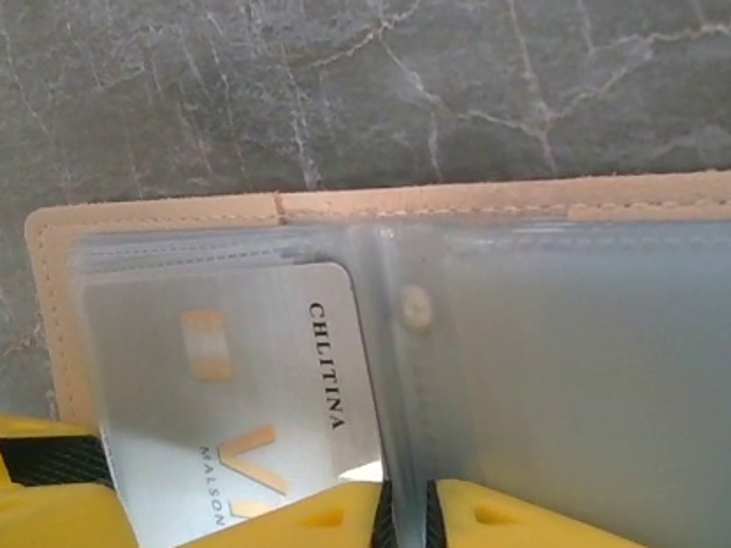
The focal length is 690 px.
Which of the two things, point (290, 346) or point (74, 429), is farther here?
point (74, 429)

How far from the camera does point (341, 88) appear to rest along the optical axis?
0.296 feet

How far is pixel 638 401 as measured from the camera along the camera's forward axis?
0.072m

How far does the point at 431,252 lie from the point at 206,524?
6.2cm

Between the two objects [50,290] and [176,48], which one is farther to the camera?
[50,290]

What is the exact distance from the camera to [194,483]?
113mm

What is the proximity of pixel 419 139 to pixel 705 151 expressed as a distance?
0.110 feet

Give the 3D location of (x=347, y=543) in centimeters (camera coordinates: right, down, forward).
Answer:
(-0.2, 2.8, 7.2)

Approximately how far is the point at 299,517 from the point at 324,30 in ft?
0.198

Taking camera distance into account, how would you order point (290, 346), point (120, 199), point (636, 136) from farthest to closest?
point (120, 199) → point (290, 346) → point (636, 136)

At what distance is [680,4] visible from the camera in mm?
65

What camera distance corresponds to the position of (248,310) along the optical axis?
9.9 centimetres

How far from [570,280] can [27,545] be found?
70mm

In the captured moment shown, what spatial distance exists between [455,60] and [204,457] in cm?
7.1

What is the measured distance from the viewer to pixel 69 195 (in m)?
0.130

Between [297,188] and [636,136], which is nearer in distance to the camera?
[636,136]

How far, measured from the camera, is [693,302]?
67mm

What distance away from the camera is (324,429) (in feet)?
0.314

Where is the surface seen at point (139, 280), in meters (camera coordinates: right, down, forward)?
(-0.036, 0.001, 0.112)

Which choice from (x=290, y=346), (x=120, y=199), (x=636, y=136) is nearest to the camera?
(x=636, y=136)

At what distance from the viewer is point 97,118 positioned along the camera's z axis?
12.0 centimetres

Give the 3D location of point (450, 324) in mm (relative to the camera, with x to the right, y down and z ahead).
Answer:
(10, 6, 84)
